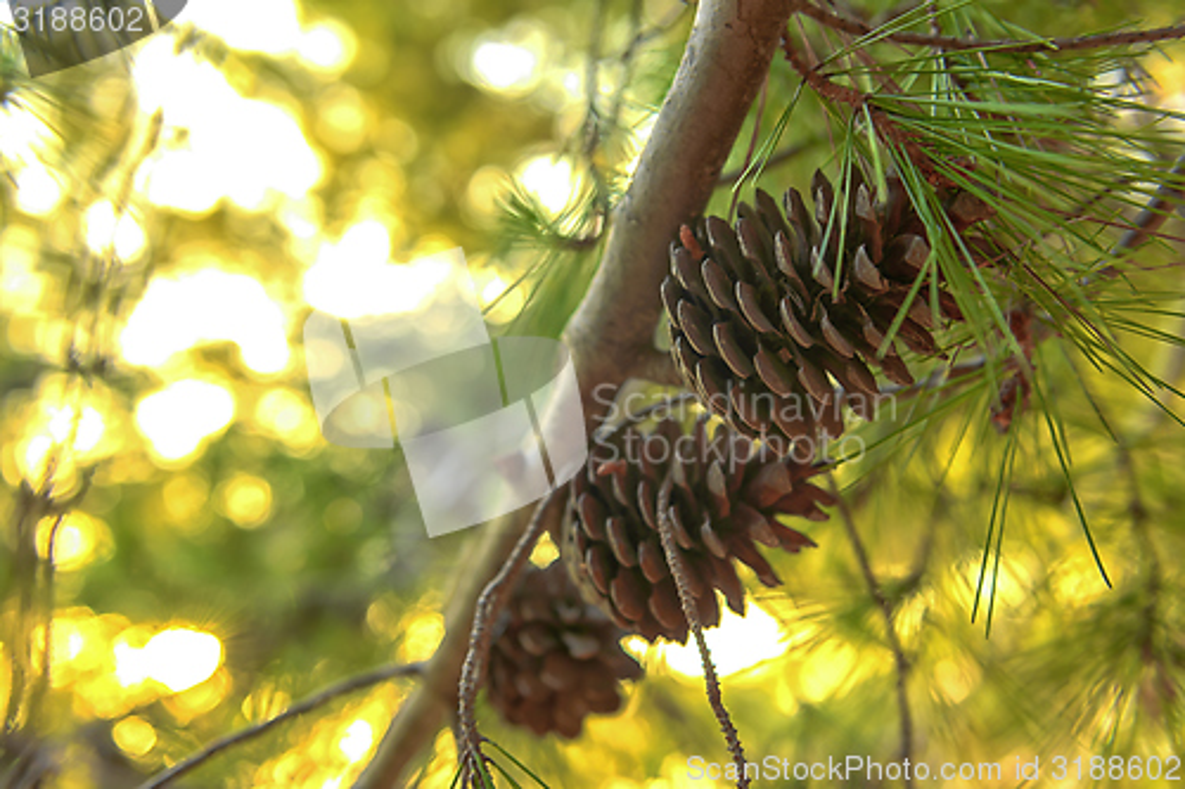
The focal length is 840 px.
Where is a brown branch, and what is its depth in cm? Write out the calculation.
Position in the image: (697, 633)
Endpoints: (660, 489), (745, 787)
Span in the image = sqrt((745 - 660)^2 + (787 - 489)^2) = 310 px
Actual span ≈ 6.3 cm
Depth = focal length * actual span / span in the image = 840 * 6.3 / 310 = 17.1 cm
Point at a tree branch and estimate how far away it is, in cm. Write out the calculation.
Position in the image: (489, 617)
Endpoints: (463, 768), (553, 489)
Span in the image = sqrt((553 - 463)^2 + (768 - 489)^2) = 293 px
Actual span ≈ 7.9 cm
Depth = focal length * actual span / span in the image = 840 * 7.9 / 293 = 22.6 cm
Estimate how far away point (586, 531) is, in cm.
25.7
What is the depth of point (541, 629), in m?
0.325
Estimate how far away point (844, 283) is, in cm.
20.0
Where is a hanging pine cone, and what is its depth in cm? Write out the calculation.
Position in the image: (799, 309)
Endpoints: (683, 377), (977, 200)
Span in the image = sqrt((977 - 683)^2 + (377 - 200)^2) = 343 px
Actual span ≈ 8.5 cm
Depth = focal length * actual span / span in the image = 840 * 8.5 / 343 = 20.8 cm
